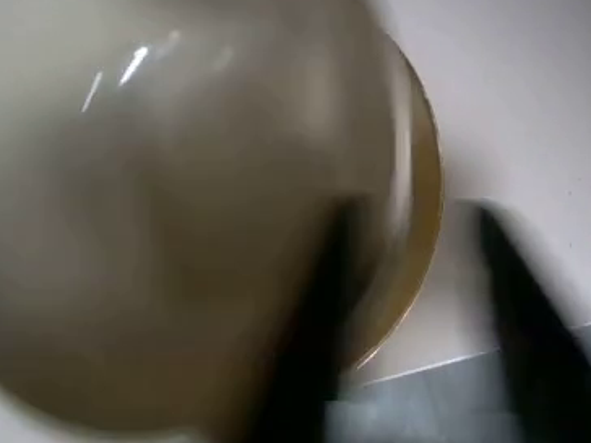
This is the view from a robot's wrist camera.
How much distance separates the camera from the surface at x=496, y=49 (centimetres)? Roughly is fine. around 17 cm
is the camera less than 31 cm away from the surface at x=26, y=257 yes
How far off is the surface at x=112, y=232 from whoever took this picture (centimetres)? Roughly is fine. around 17 cm
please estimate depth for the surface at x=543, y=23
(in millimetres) around 161 mm
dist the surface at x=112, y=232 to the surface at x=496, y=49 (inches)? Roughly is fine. around 5 in
